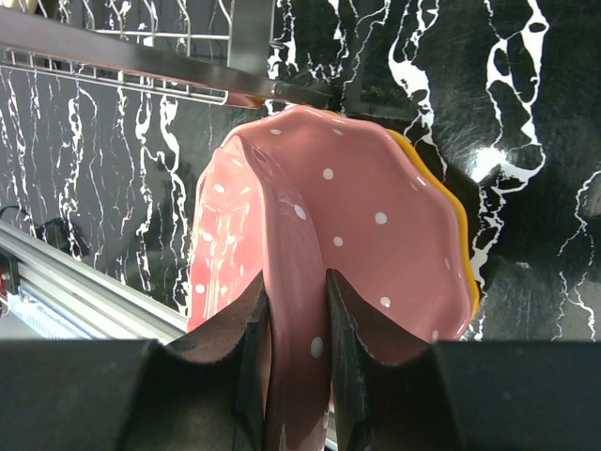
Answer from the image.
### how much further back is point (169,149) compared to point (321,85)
Point (169,149) sits 9.7 centimetres further back.

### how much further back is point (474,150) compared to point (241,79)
Point (474,150) sits 3.0 centimetres further back.

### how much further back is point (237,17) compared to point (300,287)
Point (237,17) sits 6.5 centimetres further back.

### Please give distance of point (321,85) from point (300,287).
17.4 centimetres

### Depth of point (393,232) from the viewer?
It's about 18.7 centimetres away.

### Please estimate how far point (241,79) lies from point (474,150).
That's roughly 13.0 centimetres.

